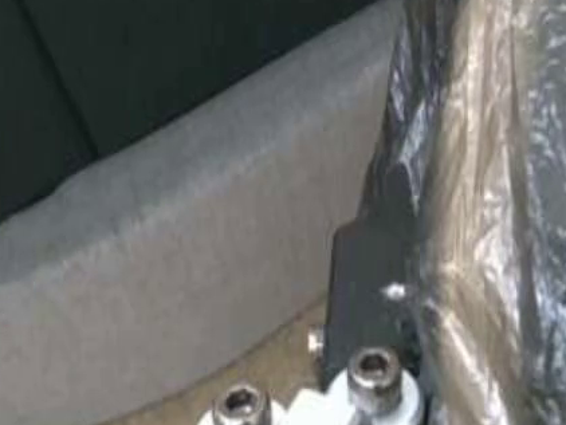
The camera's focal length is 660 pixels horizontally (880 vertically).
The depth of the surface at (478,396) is ninety millimetres.
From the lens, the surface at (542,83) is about ninety-six millimetres away.
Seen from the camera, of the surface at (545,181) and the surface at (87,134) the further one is the surface at (87,134).
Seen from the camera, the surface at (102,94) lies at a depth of three hundred thirty-six millimetres.
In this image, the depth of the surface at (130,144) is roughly three hundred sixty millimetres.
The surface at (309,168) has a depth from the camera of three hundred ninety-six millimetres.
